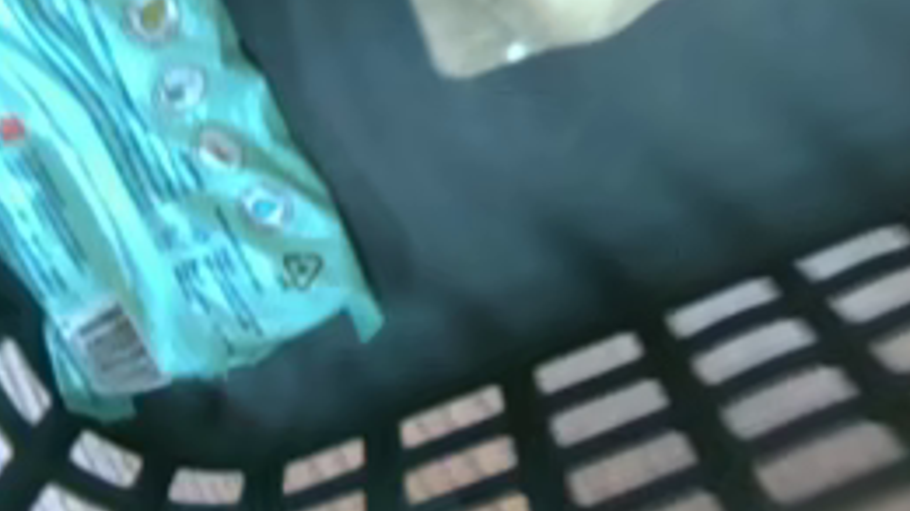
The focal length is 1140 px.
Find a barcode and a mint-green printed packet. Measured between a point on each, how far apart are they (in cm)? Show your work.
Barcode: pixel (110, 341), depth ≈ 26.6 cm
Mint-green printed packet: pixel (78, 92), depth ≈ 25.1 cm
Difference in the image plane ≈ 5.7 cm
Depth difference = 26.6 - 25.1 = 1.5 cm
Straight-line distance = sqrt(difference in the image plane^2 + depth difference^2) = sqrt(5.7^2 + 1.5^2) = 5.9 cm
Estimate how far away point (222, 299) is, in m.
0.272
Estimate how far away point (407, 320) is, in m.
0.300
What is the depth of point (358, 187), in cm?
29.1
